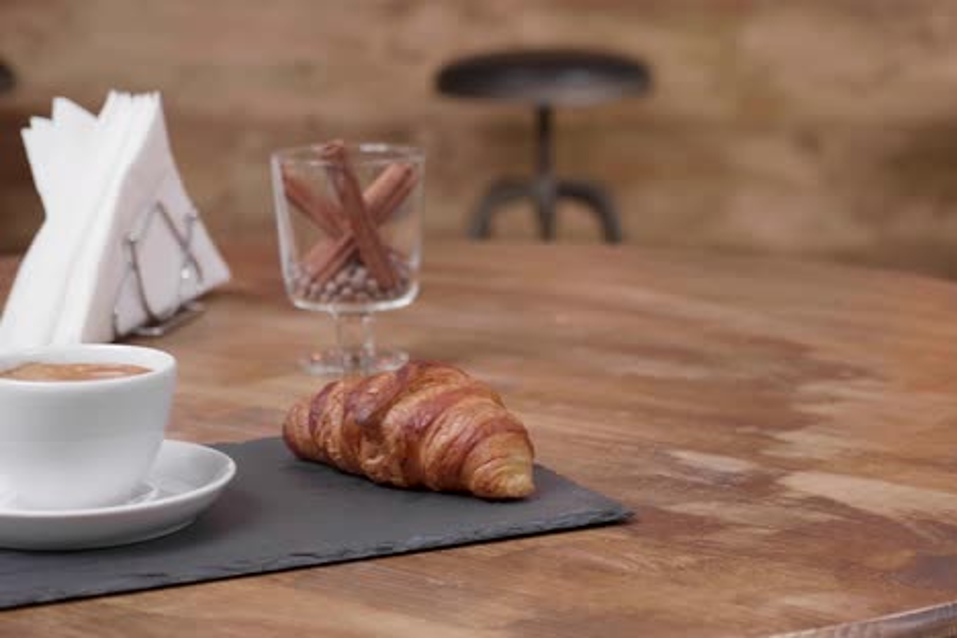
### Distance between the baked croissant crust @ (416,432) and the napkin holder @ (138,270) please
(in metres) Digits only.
0.33

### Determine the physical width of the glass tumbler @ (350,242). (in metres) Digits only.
0.08

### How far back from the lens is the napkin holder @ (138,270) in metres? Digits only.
1.78

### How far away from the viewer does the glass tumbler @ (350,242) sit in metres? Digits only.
1.75

